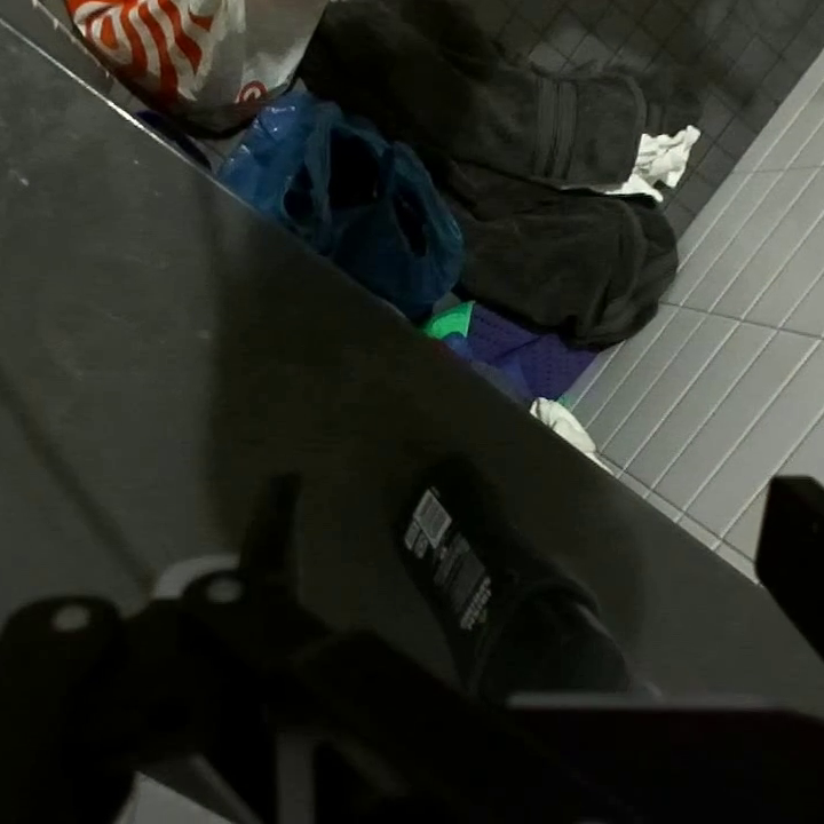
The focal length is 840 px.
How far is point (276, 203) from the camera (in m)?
0.96
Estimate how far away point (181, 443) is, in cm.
31.6
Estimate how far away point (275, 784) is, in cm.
9.9
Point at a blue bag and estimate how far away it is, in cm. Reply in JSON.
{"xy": [379, 218], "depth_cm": 99.0}
